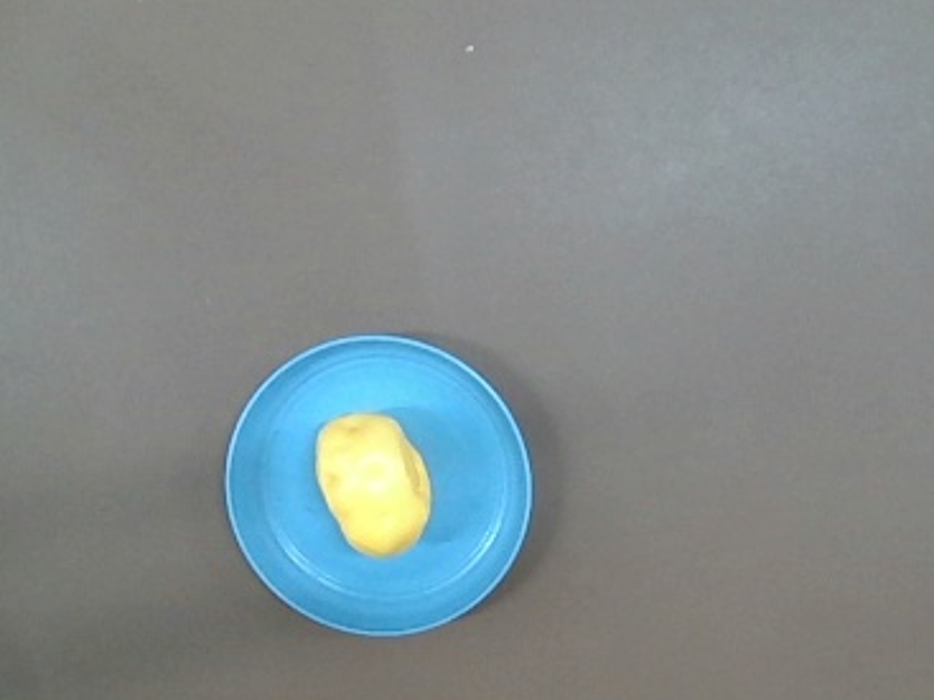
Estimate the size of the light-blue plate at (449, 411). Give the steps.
True size ~ 19.6 cm
Opposite edges: (227, 486), (530, 486)
Size in the image = 530 - 227 = 303 px
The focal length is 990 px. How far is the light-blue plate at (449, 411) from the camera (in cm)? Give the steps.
Distance = focal length * true size / size in the image = 990 * 19.6 / 303 = 64.0 cm
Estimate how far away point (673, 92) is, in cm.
61.0
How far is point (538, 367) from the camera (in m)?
0.638
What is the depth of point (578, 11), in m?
0.604
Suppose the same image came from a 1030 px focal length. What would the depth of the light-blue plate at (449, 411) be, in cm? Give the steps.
Distance = focal length * true size / size in the image = 1030 * 19.6 / 303 = 66.6 cm
